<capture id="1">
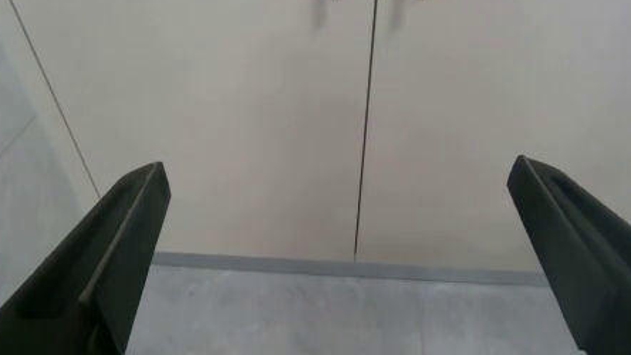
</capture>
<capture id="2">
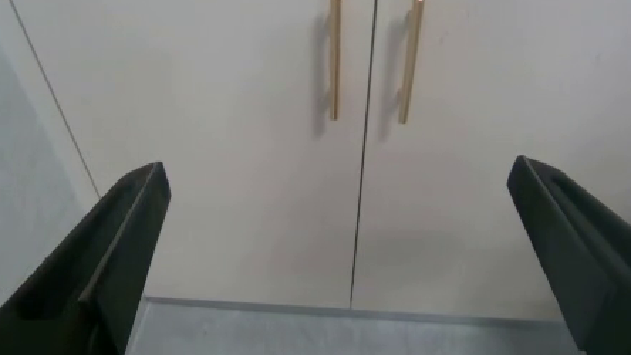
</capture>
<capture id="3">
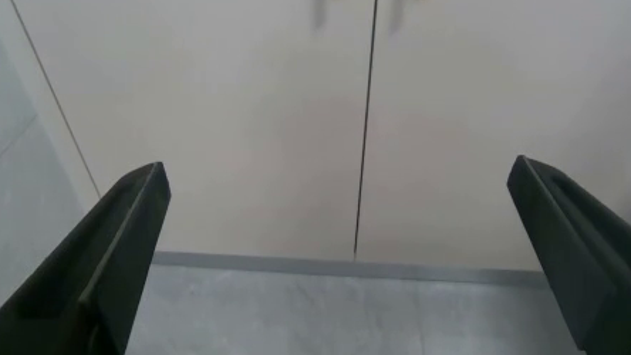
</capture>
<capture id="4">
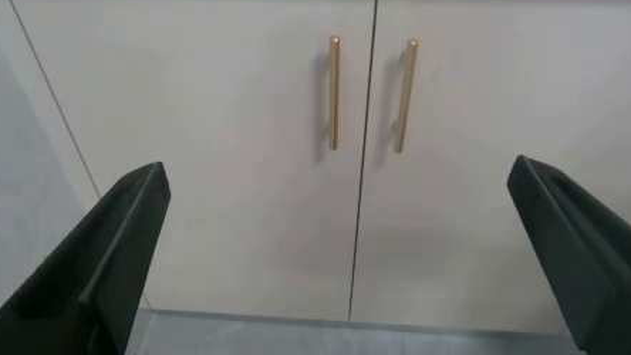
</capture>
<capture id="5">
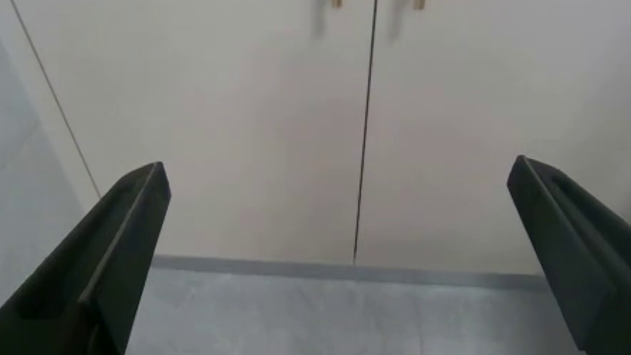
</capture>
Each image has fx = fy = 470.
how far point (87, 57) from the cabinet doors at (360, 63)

around 31.5 cm

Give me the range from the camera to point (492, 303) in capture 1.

around 80.4 cm

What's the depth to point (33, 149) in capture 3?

around 58.2 cm

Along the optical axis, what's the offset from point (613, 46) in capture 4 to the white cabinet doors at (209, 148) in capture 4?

around 13.4 cm

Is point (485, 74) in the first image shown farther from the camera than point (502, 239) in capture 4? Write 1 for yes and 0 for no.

0

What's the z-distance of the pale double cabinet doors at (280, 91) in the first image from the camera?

around 54.3 cm

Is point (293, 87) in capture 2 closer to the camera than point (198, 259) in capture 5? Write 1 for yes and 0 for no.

1

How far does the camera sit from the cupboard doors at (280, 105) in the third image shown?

around 55.7 cm

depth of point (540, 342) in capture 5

around 76.0 cm

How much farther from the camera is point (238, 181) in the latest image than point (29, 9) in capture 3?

14.9 cm

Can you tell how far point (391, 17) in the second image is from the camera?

around 47.1 cm

